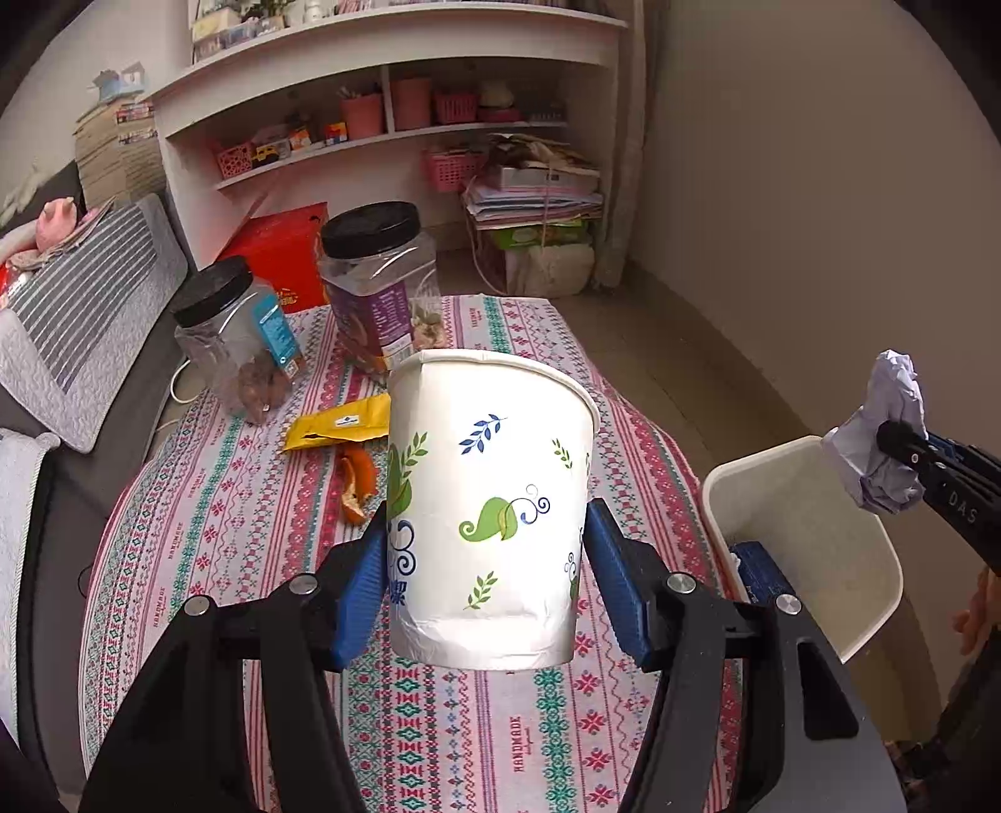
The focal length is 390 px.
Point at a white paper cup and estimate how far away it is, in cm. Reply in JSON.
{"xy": [492, 436], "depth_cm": 9.4}
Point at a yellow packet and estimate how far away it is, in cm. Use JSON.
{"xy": [363, 419], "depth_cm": 34.8}
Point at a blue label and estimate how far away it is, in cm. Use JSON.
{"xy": [269, 314], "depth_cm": 32.5}
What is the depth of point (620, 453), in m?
0.327
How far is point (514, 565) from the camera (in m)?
0.087
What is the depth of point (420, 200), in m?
1.072
